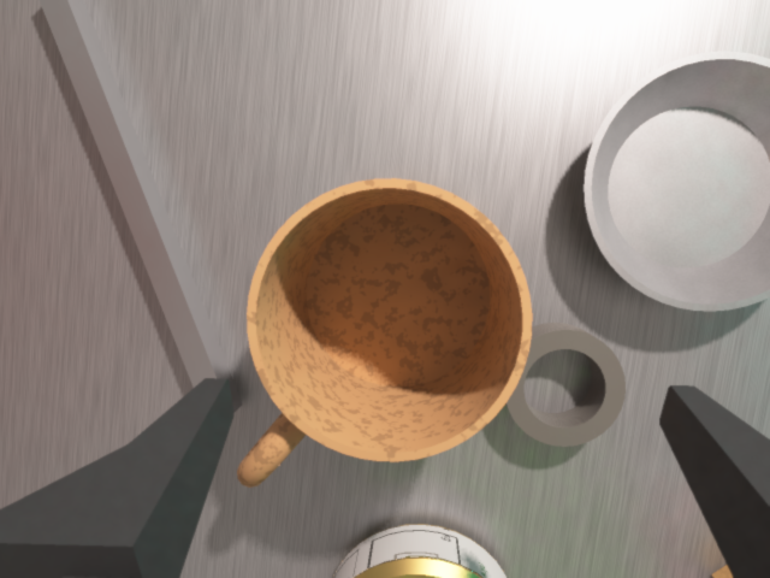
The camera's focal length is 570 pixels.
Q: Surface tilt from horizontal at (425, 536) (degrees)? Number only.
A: 90
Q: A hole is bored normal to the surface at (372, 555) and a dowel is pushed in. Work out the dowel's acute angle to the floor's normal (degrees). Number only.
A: 90
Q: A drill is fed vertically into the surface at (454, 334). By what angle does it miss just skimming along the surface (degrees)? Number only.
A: 90
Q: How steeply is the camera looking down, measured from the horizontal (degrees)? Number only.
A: 83
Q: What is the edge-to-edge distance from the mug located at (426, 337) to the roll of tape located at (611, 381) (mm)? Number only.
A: 10
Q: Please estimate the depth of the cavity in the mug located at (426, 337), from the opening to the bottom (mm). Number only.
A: 73
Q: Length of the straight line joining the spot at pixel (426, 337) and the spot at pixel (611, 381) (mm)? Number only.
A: 75
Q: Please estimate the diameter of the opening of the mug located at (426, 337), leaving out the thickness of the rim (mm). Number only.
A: 79
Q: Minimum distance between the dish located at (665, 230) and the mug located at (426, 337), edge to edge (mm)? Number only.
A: 37
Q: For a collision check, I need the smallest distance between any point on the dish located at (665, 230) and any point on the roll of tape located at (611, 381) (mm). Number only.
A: 24
